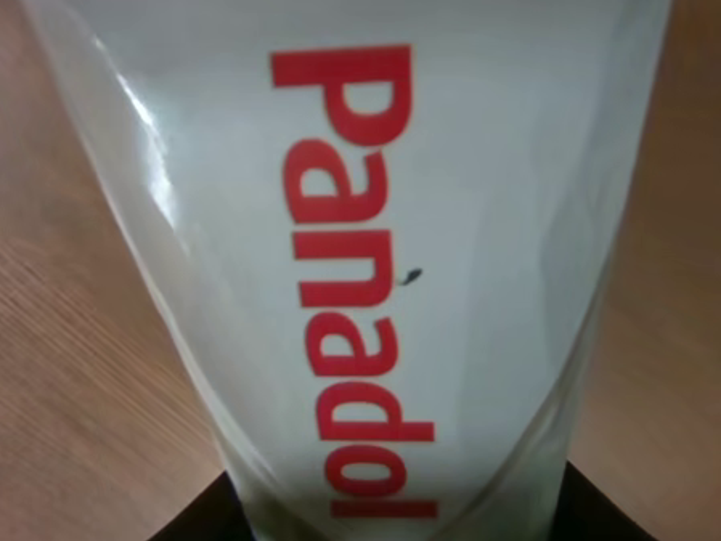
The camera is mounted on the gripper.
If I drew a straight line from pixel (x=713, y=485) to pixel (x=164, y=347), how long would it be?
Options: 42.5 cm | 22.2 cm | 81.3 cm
22.2 cm
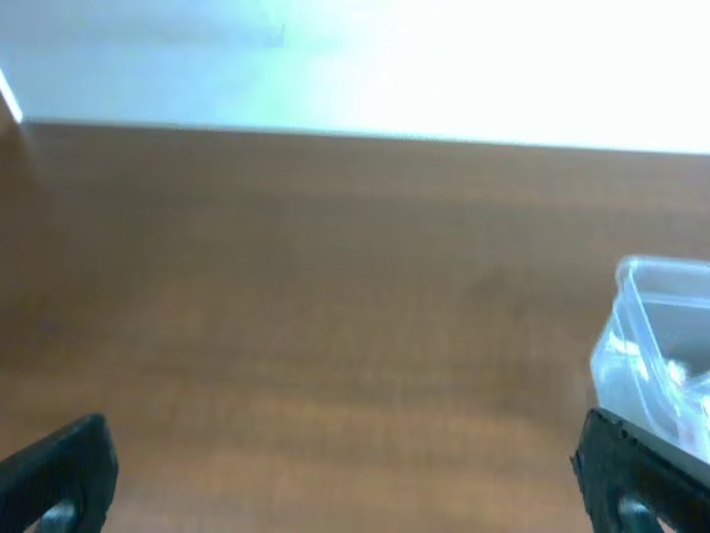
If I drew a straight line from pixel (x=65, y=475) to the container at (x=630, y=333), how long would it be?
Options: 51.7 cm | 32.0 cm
32.0 cm
